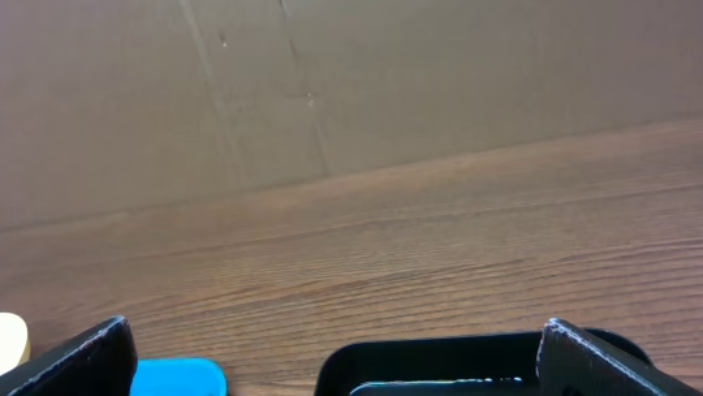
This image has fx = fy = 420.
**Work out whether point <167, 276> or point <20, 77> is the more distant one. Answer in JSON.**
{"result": "point <20, 77>"}

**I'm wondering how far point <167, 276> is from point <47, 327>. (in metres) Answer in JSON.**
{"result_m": 0.141}

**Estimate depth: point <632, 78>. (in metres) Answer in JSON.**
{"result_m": 0.543}

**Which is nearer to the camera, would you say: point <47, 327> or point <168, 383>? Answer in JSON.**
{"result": "point <168, 383>"}

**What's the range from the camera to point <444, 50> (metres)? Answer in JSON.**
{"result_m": 0.559}

